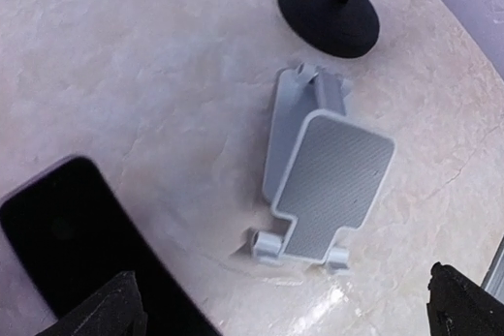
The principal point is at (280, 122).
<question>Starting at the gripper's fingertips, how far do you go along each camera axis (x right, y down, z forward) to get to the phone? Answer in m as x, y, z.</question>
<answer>[-0.116, 0.011, 0.063]</answer>
